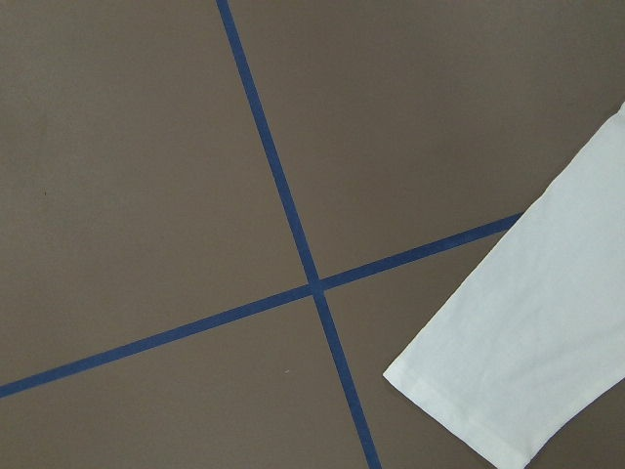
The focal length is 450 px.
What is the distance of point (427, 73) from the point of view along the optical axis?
39.8 centimetres

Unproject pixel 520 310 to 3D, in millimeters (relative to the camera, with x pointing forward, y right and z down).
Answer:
(374, 171, 60)

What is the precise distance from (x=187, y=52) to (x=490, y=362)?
0.378 metres

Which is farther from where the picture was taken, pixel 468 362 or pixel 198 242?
pixel 198 242

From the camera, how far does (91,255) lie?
0.403 m

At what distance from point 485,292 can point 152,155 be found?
0.312 meters

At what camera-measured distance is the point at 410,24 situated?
0.403m

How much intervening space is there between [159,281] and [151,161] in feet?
0.353

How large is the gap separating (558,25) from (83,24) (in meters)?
0.430

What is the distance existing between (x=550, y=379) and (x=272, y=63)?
1.170 ft

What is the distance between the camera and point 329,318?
15.14 inches

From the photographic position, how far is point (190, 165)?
1.325 feet

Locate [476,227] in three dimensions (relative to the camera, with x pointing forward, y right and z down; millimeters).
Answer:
(383, 138, -8)

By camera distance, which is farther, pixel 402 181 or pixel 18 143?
pixel 18 143

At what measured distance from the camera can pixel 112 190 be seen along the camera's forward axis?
1.334 ft

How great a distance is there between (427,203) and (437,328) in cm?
10.5

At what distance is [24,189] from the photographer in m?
0.412

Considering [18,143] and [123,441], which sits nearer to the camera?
[123,441]

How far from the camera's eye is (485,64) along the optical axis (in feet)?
1.296

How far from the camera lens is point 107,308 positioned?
1.304ft

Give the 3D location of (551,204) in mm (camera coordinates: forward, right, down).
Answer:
(380, 199, -27)
